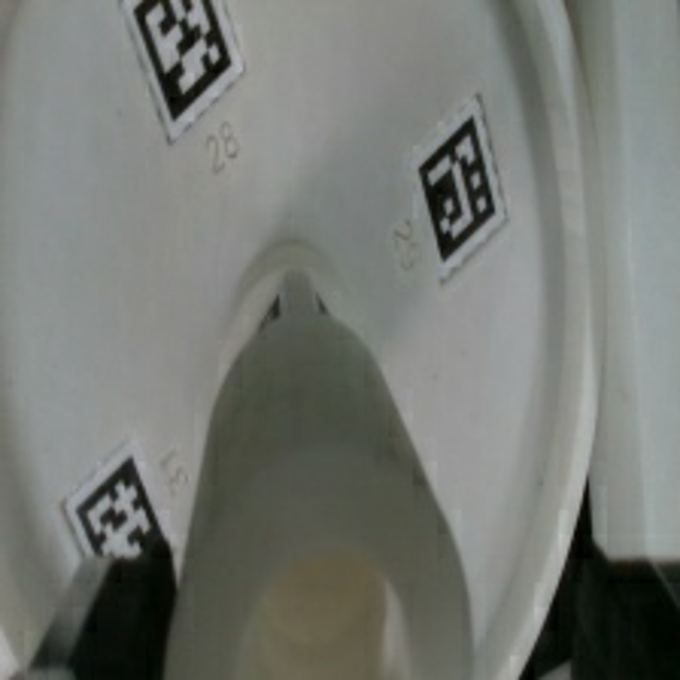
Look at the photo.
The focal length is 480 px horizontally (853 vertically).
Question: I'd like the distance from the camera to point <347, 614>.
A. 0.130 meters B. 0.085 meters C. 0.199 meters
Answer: B. 0.085 meters

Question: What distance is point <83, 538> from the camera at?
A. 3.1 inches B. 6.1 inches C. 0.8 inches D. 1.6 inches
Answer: B. 6.1 inches

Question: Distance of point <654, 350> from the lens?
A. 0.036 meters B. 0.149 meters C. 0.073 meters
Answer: B. 0.149 meters

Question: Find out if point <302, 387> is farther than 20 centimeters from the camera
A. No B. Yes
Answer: A. No

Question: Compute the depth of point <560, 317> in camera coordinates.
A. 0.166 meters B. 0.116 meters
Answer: A. 0.166 meters

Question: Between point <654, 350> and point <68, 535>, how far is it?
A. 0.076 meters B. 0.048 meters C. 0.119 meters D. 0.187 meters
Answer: D. 0.187 meters

